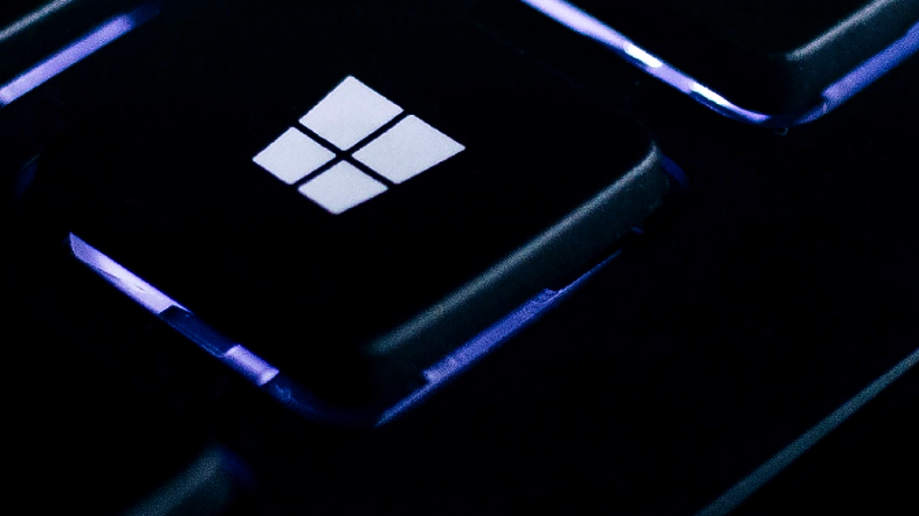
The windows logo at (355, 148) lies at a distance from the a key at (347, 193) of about 0.2 cm.
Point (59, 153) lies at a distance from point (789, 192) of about 2.3 cm.
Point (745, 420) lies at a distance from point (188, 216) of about 1.8 cm.
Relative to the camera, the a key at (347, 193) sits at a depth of 12.7 cm.
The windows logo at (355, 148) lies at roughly 12.9 cm from the camera.
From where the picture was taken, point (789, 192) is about 13.0 cm away.
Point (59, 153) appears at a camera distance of 12.8 cm.
